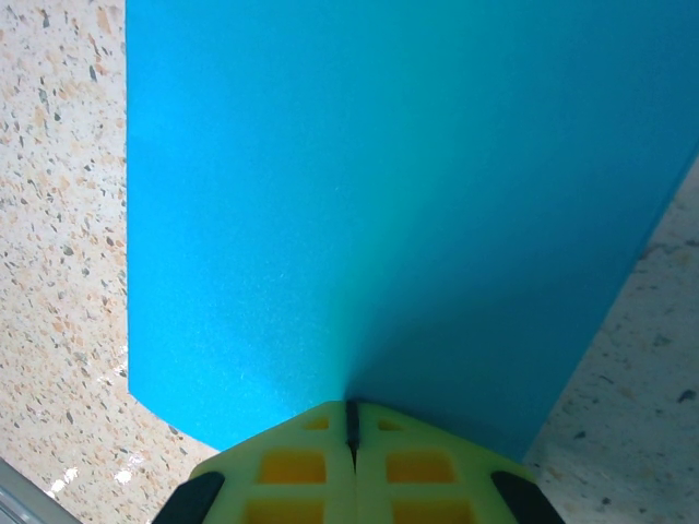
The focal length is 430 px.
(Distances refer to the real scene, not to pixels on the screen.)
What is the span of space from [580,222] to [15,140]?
5.50 inches

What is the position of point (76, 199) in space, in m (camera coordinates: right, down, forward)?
(-0.073, -0.018, 0.113)

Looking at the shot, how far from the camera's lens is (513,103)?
2.36 inches

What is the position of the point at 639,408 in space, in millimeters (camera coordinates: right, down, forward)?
(45, 22, 66)

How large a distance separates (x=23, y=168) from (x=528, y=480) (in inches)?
5.64

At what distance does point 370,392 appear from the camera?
88 millimetres

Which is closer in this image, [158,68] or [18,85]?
[158,68]

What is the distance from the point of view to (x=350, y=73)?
0.07 m

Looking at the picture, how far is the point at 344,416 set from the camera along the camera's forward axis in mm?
82

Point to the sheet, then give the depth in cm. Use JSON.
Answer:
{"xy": [382, 197], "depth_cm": 7.3}

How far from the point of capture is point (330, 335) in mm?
88

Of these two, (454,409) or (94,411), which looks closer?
(454,409)

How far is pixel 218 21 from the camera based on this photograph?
3.01 inches

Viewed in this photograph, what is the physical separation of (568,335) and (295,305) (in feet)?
0.17

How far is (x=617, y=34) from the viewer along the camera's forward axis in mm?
52

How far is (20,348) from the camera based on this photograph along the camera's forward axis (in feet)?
0.51

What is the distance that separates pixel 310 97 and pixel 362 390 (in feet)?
0.19

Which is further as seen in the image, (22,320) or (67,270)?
(22,320)
